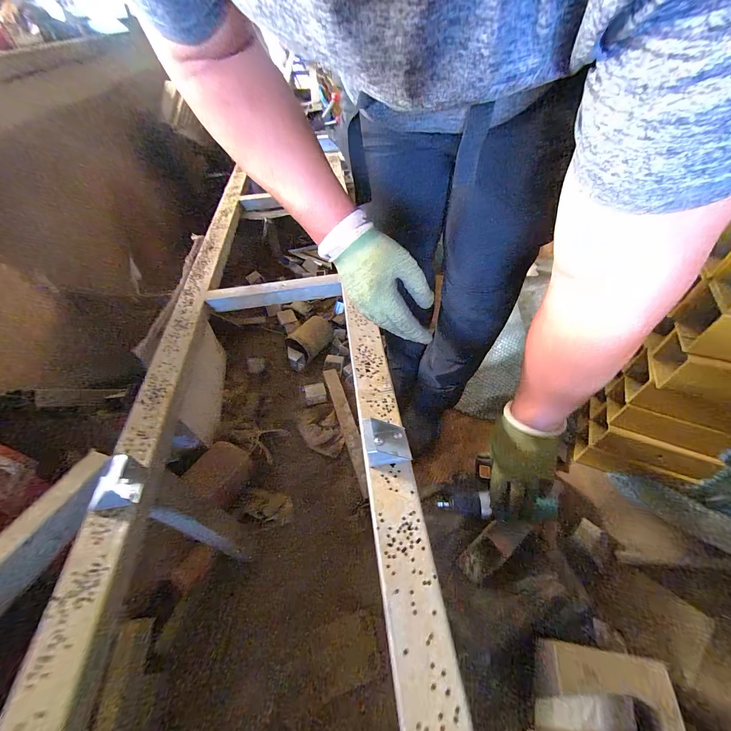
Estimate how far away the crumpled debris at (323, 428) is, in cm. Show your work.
Edge pixels: (324, 404), (324, 457)
Physical size ≈ 14.7 cm
Size in pixels = 457 - 404 = 53 px
Focal length ≈ 310 px
Distance from the camera = focal length × physical size / size in pixels = 310 × 14.7 / 53 = 86.0 cm
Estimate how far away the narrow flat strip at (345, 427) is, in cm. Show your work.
Edge pixels: (327, 370), (368, 496)
Physical size ≈ 37.1 cm
Size in pixels = √((368 - 327)² + (496 - 370)²) = 133 px
Distance from the camera = focal length × physical size / size in pixels = 310 × 37.1 / 133 = 86.5 cm
